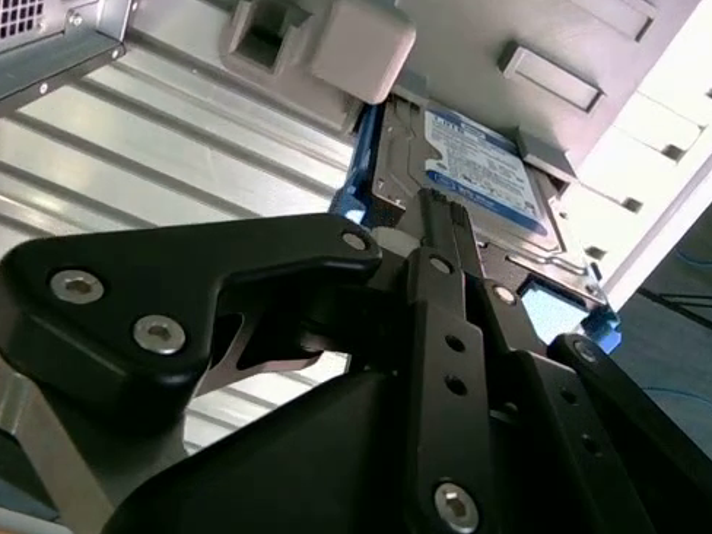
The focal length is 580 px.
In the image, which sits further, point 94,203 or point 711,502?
point 94,203

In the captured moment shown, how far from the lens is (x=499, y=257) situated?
0.683 feet

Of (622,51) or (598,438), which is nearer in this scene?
(598,438)

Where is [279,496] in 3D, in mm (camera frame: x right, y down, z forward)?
(-8, 26, 65)

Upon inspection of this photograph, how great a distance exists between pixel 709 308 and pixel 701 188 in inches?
45.17

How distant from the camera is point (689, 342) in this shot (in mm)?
1386

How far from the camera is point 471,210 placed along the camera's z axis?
22.0cm

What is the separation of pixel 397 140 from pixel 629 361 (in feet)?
4.624

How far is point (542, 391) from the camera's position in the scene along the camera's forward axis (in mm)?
90

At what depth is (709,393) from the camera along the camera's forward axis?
146.1 cm

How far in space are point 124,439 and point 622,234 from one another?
0.360 metres

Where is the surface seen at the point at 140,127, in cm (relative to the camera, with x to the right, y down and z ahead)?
(-13.1, -8.5, 36.1)

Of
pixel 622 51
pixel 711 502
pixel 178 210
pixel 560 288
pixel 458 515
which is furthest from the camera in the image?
pixel 178 210

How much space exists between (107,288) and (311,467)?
0.036 meters

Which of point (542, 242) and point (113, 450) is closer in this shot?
point (113, 450)

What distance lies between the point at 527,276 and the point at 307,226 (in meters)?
0.123

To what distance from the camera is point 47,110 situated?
360 mm

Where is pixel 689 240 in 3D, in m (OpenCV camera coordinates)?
(0.749, -0.061, 1.244)

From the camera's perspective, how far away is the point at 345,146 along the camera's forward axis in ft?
1.162

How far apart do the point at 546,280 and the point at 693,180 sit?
0.660 ft

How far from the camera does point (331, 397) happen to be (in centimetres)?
8.3

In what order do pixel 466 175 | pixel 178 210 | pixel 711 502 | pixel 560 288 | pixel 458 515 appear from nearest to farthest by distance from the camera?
1. pixel 458 515
2. pixel 711 502
3. pixel 560 288
4. pixel 466 175
5. pixel 178 210

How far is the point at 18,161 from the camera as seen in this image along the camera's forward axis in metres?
0.381
